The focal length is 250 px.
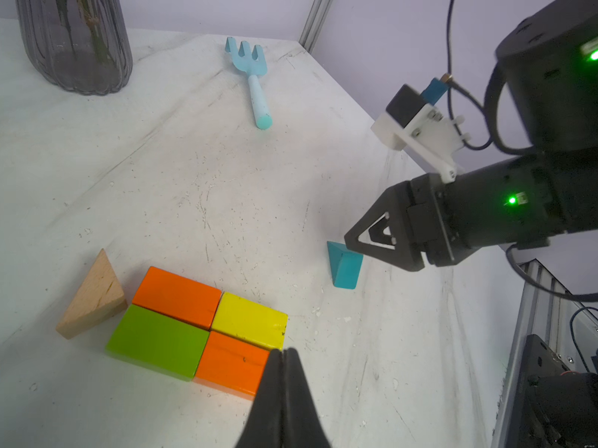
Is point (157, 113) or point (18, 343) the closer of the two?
point (18, 343)

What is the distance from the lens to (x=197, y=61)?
1.371ft

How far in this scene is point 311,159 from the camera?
41.1cm

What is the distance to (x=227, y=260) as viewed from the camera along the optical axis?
10.16 inches

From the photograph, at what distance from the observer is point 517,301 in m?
0.447

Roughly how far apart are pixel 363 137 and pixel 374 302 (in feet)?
1.095

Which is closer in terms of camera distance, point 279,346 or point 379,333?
point 279,346

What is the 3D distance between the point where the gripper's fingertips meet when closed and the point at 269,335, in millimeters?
120

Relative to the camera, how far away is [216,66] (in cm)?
43.2

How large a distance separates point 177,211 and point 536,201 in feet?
0.969

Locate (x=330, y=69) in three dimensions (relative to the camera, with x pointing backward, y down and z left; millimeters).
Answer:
(-690, -396, -84)

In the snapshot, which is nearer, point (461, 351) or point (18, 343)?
point (18, 343)

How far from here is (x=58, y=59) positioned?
249 mm

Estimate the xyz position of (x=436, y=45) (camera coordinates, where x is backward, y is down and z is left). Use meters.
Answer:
(-0.528, -0.343, -0.280)

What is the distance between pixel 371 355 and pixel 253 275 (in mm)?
149

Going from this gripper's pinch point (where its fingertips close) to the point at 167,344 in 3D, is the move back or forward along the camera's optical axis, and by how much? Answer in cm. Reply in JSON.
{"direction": "forward", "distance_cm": 7.8}

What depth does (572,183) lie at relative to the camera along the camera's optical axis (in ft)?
0.517

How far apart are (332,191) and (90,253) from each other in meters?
0.303

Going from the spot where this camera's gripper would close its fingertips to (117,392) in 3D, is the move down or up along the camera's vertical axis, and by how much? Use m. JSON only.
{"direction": "down", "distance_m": 0.062}

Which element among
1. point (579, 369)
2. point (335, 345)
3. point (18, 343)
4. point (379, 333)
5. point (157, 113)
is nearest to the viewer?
point (18, 343)

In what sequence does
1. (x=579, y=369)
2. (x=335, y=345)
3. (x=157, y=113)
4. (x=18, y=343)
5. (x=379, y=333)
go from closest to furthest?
(x=18, y=343)
(x=335, y=345)
(x=379, y=333)
(x=157, y=113)
(x=579, y=369)

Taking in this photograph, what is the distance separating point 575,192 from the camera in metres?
0.157

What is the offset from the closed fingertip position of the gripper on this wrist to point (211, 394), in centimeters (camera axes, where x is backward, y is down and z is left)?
(-9.9, 7.5, 6.4)

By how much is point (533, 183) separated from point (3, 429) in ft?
1.170

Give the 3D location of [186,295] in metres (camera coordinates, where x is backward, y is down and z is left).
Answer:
(-0.196, 0.053, 0.090)

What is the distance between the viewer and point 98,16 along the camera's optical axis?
248 millimetres

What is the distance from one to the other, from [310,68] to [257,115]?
0.300 m
